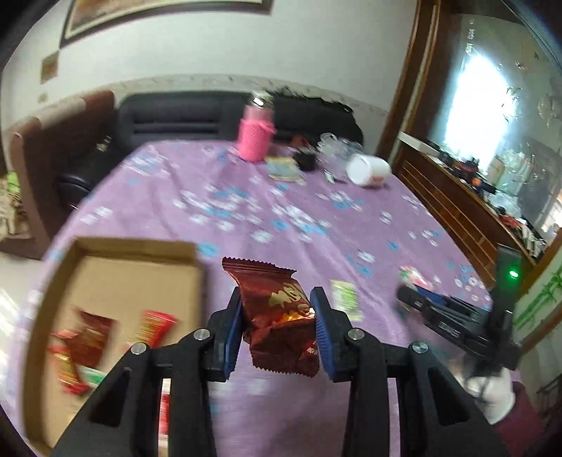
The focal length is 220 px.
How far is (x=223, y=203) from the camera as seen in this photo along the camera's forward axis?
1.276 ft

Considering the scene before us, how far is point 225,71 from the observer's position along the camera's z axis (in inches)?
48.16

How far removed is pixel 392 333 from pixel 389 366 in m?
0.23

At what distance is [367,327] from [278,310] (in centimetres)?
21.2

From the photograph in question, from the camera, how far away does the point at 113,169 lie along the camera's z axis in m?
1.01

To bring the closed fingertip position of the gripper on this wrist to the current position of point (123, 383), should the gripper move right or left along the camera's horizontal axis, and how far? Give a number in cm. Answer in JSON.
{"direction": "left", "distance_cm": 5.4}

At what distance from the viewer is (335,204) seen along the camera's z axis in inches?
18.44

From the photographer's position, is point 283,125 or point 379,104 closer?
point 283,125

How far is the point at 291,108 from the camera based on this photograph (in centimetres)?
131.6

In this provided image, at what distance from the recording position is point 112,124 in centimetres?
106.5

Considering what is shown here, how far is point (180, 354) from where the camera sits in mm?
64

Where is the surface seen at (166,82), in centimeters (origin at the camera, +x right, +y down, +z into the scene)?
(-85.8, -117.4, 116.1)

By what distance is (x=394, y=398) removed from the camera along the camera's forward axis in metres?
0.16

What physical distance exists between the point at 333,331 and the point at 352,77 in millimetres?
1949

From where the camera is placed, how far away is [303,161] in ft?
1.84

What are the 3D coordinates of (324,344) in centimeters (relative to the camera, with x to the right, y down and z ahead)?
(1.9, 4.5, 8.1)

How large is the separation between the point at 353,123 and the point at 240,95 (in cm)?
87.2

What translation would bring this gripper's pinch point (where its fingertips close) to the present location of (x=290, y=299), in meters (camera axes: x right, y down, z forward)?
(0.006, -0.004, -0.027)

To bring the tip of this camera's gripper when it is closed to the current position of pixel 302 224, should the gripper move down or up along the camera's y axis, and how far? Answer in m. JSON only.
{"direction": "up", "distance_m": 0.055}

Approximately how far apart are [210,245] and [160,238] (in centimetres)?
8.0

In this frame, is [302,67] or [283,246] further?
[302,67]

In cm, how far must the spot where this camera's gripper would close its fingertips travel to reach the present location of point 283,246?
20.6

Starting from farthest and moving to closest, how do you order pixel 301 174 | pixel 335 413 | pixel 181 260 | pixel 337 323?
pixel 301 174 → pixel 181 260 → pixel 335 413 → pixel 337 323

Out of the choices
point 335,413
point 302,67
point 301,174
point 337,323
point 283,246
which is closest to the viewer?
point 337,323

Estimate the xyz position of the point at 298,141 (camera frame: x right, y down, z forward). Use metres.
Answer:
(0.113, -0.563, 1.192)

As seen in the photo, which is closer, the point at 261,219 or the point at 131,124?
the point at 261,219

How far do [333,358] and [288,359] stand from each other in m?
0.04
